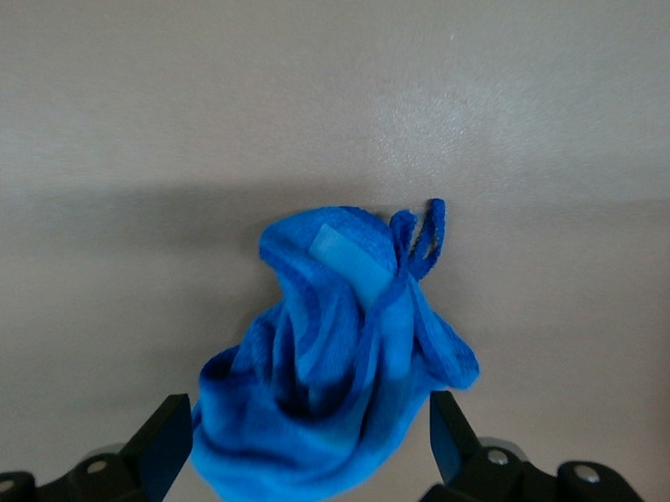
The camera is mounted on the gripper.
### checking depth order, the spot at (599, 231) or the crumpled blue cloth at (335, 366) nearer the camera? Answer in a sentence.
Between the crumpled blue cloth at (335, 366) and the spot at (599, 231), the nearer to the camera turns out to be the crumpled blue cloth at (335, 366).

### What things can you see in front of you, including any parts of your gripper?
A blue cloth and two black gripper fingers

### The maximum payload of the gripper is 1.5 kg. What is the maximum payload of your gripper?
1.5 kg

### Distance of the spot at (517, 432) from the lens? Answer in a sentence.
Relative to the camera, the spot at (517, 432) sits at a depth of 201 millimetres.

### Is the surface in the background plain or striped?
Plain

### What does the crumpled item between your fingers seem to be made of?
It seems to be made of a soft, fuzzy fabric.

